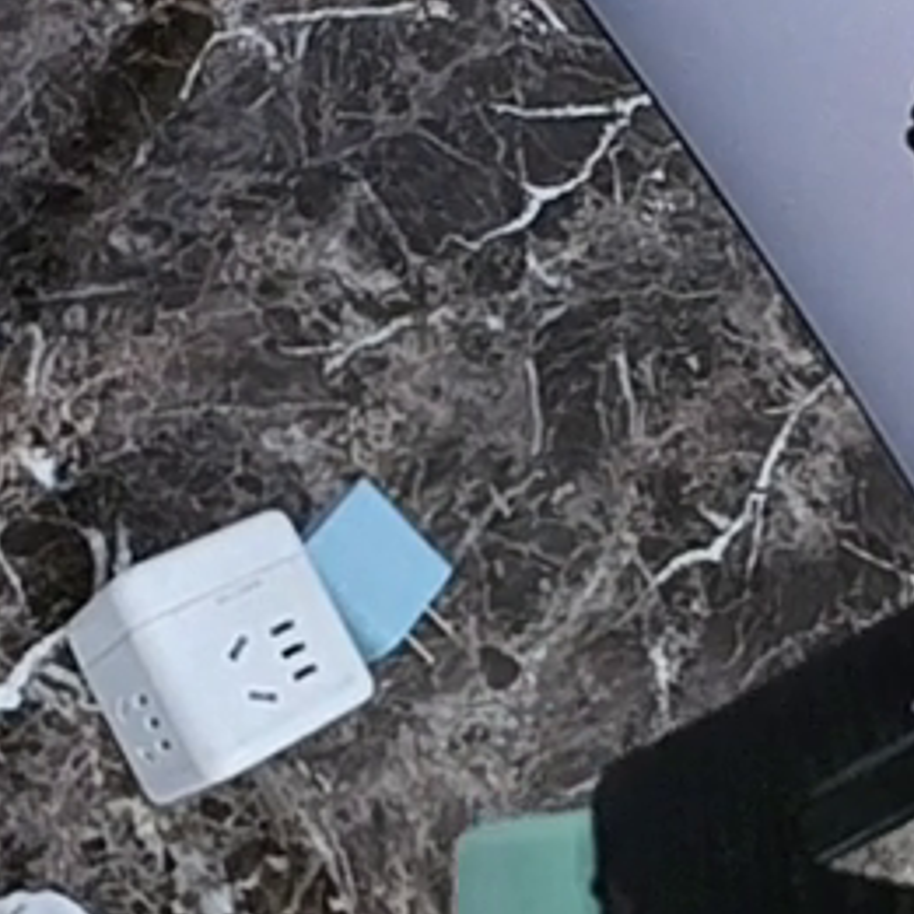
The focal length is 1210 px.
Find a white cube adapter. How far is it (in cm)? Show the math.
Position in the image: (215, 646)
Endpoints: (166, 555), (268, 754)
Size in the image = sqrt((268 - 166)^2 + (754 - 555)^2) = 224 px
Actual size: about 5.6 cm
Depth = focal length * actual size / size in the image = 1210 * 5.6 / 224 = 30.2 cm
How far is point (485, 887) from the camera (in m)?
0.093
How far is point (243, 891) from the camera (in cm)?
32.9
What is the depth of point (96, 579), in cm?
33.3
